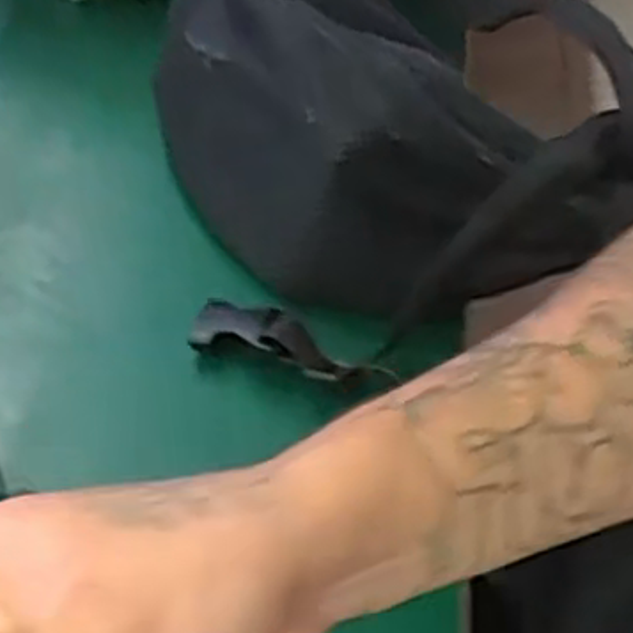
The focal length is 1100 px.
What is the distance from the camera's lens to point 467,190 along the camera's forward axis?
0.464 meters

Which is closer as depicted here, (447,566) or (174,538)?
(174,538)

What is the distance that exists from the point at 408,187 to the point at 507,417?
0.498ft

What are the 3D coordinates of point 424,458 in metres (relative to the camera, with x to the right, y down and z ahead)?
(0.031, 0.041, 0.322)

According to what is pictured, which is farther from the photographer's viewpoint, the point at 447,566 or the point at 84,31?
the point at 84,31

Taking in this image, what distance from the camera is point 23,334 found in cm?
47.8

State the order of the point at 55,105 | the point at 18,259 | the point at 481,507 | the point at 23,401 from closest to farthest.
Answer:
1. the point at 481,507
2. the point at 23,401
3. the point at 18,259
4. the point at 55,105

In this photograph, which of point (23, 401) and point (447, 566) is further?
point (23, 401)

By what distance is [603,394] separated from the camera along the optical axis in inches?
14.07

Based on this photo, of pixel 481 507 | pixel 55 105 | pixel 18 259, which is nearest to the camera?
pixel 481 507

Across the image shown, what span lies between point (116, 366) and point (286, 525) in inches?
7.94

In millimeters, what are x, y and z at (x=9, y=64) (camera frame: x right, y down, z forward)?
(-161, -132, 574)

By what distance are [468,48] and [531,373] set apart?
26.8 centimetres

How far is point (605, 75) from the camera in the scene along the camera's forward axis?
19.62 inches

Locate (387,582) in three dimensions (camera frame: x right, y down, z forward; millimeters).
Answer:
(21, 79, 325)

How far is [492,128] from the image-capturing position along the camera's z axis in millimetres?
465

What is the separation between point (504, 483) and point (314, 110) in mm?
192

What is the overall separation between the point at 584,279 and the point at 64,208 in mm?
255

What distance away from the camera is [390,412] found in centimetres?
33.2

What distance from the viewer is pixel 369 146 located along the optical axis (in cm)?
45.7

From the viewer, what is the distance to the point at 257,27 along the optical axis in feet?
1.572

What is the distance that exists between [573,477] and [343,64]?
19.8cm

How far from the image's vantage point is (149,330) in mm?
489
